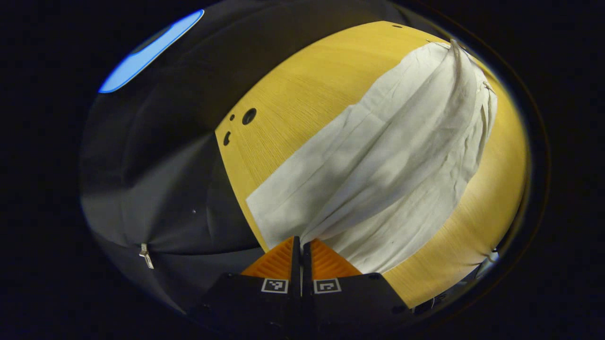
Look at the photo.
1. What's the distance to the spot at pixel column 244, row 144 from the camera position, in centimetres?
35.5 centimeters
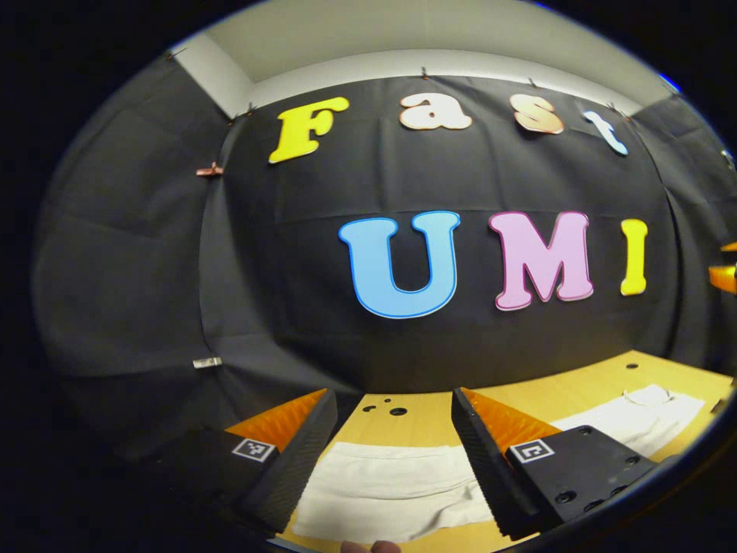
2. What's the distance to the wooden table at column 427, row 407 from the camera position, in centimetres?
64.8 centimeters
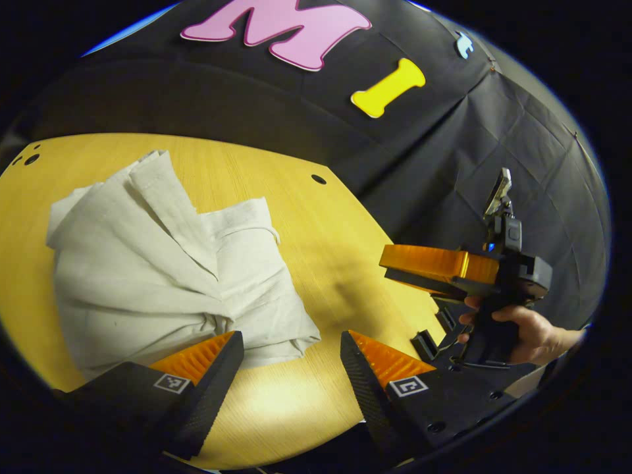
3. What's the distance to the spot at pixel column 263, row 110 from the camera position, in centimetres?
42.8 centimeters
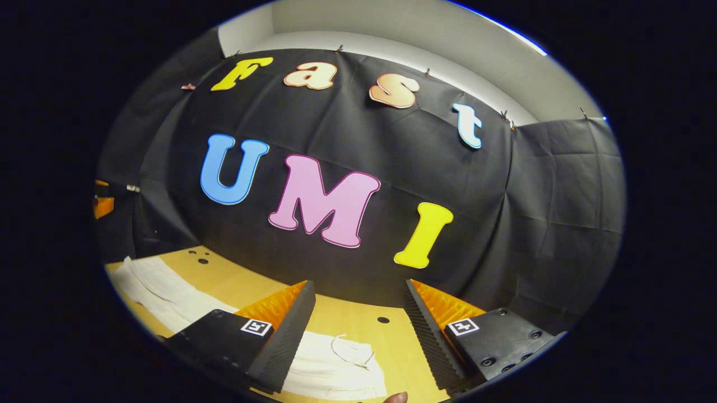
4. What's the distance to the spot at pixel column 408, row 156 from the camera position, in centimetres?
63.5 centimeters
